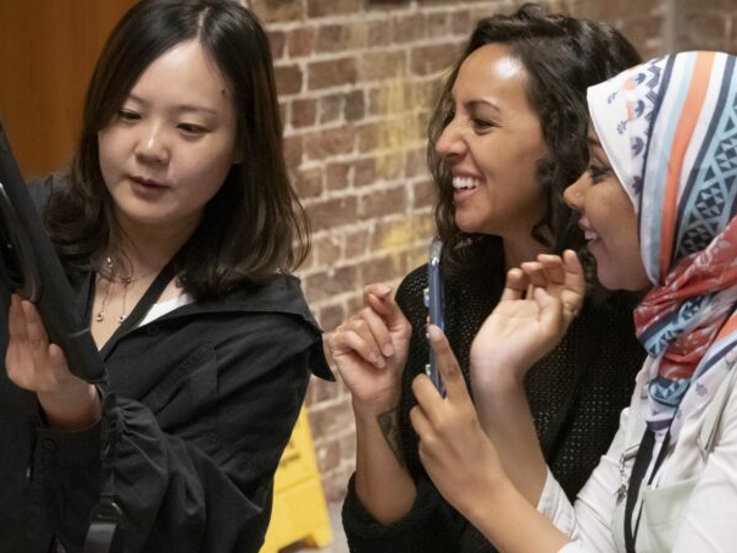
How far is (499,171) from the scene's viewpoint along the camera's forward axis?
251 cm

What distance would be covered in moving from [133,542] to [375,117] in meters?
3.21

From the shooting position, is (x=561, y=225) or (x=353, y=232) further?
(x=353, y=232)

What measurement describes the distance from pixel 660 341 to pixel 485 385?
0.73 ft

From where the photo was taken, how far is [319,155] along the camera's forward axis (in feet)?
16.1

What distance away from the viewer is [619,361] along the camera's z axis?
2.45 m

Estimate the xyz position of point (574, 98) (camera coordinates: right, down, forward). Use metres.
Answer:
(0.30, -0.26, 2.55)

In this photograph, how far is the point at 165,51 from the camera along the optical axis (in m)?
2.25

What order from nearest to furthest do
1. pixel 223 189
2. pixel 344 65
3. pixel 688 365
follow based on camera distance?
pixel 688 365 < pixel 223 189 < pixel 344 65

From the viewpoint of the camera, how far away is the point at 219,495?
2.16 meters

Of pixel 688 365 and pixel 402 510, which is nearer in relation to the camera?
pixel 688 365

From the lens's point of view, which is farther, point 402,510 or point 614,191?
point 402,510

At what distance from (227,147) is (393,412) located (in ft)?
1.35

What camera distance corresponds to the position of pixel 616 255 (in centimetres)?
204

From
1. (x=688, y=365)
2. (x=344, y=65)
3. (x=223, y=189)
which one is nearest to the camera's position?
(x=688, y=365)

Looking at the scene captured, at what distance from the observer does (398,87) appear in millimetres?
5210

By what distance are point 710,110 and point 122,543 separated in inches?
31.0

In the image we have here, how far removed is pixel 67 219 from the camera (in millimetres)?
2364

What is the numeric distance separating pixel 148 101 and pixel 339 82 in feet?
8.97

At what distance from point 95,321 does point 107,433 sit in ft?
1.29

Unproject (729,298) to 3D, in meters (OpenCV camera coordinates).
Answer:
(0.41, 0.02, 1.97)

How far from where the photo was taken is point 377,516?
95.3 inches

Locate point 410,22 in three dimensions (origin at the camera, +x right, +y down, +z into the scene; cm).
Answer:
(13, -76, 524)
